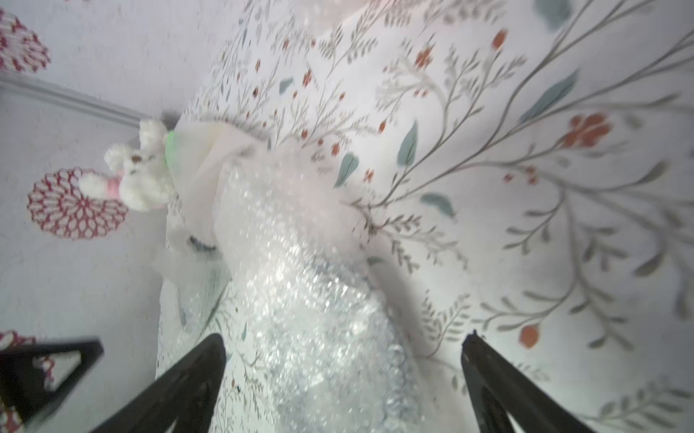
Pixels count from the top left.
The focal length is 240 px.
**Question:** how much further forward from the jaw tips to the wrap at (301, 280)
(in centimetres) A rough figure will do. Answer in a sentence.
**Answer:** For the fingertips to be even with the wrap at (301, 280), the arm must advance 8 centimetres.

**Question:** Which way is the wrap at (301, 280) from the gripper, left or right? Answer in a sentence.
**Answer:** Aligning the TCP with the wrap at (301, 280) requires a shift to the left.

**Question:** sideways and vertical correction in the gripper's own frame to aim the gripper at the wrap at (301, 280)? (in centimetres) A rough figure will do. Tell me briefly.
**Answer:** Shift 3 centimetres to the left and 4 centimetres down.

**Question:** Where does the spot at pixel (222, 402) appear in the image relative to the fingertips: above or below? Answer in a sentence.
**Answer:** The spot at pixel (222, 402) appears below the fingertips in the image.

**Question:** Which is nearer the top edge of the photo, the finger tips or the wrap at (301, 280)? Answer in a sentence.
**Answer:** The wrap at (301, 280) is closer to the top edge than the finger tips.

